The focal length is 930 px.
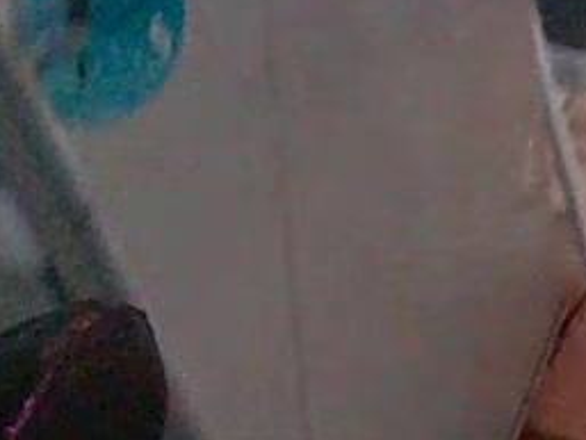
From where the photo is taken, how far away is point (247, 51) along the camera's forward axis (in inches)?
16.85

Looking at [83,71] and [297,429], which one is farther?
[297,429]

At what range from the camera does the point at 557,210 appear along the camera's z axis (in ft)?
2.673

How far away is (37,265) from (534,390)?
1.805ft

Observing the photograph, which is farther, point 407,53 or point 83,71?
point 407,53

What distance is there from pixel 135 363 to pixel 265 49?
35.4cm

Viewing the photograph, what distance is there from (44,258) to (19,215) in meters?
0.021

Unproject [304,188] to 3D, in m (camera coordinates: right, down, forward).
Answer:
(0.007, -0.015, 0.473)

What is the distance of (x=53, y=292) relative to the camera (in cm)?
38.3

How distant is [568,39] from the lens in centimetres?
89.8

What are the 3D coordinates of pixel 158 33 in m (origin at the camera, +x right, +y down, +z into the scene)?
(-0.051, -0.072, 0.379)

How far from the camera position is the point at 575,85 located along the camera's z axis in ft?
2.946

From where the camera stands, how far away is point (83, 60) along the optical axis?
0.351 m

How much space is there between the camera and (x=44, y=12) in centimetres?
33.7

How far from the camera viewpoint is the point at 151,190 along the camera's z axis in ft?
1.271

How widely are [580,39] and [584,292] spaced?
246mm

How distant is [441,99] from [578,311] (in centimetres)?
37.5

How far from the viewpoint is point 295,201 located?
46.9 cm

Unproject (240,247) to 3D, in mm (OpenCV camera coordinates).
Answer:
(-23, 14, 437)

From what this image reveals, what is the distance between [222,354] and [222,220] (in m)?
0.063
